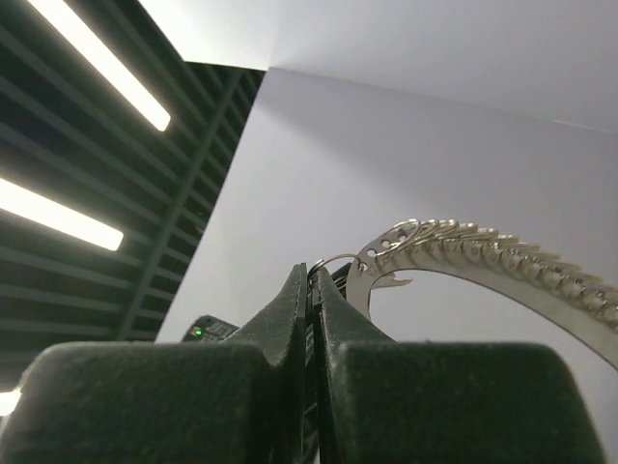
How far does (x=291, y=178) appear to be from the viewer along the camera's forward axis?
921 mm

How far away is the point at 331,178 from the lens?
89.9 centimetres

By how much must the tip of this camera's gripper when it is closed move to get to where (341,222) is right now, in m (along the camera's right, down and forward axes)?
(0.060, -0.048, 0.719)

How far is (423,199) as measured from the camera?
84.4cm

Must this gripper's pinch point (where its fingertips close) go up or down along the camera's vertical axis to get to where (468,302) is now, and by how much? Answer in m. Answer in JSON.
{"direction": "down", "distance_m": 0.116}

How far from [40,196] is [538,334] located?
1838 millimetres

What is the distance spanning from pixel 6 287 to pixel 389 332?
5.543ft

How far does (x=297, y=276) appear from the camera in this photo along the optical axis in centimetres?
13.1

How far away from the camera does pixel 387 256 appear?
0.159 metres

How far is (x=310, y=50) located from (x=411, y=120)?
0.937 ft

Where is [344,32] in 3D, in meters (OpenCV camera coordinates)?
(0.060, -0.425, 0.782)

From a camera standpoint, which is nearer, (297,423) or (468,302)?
(297,423)

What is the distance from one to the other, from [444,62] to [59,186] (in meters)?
1.689

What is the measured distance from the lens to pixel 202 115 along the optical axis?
2.476 m

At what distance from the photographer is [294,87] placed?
0.969m

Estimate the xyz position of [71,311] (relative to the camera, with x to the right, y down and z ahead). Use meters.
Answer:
(-1.281, 0.392, 1.973)

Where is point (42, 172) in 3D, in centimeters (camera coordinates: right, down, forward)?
(-116.1, -27.5, 159.5)

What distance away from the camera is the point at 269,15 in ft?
2.631

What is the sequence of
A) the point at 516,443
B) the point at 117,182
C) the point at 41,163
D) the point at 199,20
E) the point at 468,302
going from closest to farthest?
the point at 516,443 < the point at 468,302 < the point at 199,20 < the point at 41,163 < the point at 117,182

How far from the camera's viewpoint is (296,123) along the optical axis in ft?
3.113

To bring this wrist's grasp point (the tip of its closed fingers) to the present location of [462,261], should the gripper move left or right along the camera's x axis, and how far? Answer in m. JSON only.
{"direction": "right", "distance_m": 0.061}

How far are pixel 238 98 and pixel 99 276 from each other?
1560mm

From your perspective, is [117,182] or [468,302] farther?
[117,182]

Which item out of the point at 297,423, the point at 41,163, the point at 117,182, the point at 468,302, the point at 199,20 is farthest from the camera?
the point at 117,182

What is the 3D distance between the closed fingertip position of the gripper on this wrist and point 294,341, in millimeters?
72

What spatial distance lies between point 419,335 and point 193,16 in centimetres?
88.2
